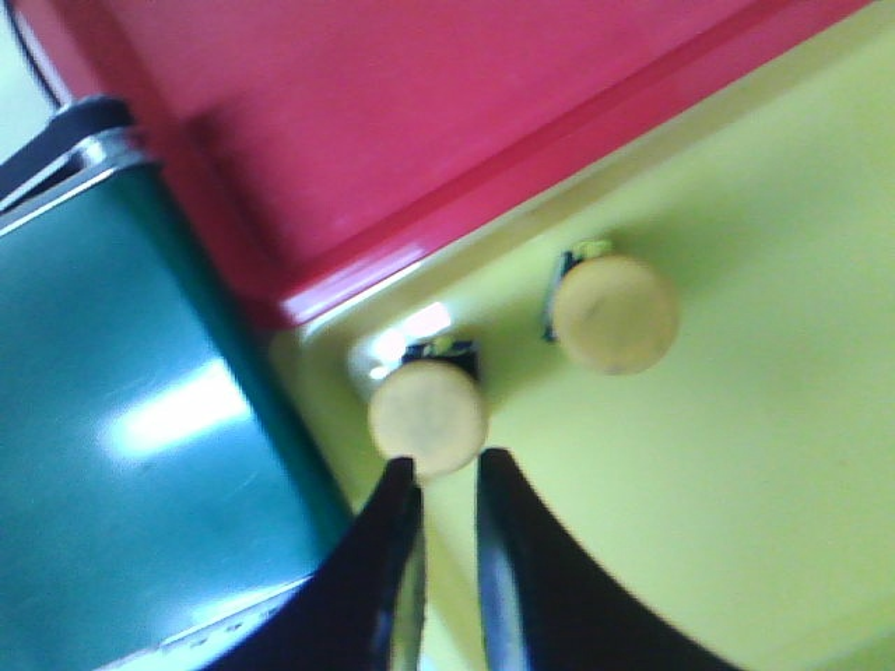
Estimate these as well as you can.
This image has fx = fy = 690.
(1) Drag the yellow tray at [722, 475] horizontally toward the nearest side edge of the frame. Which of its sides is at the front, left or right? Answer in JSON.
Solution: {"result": "right"}
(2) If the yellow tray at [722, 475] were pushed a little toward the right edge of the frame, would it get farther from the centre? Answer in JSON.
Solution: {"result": "yes"}
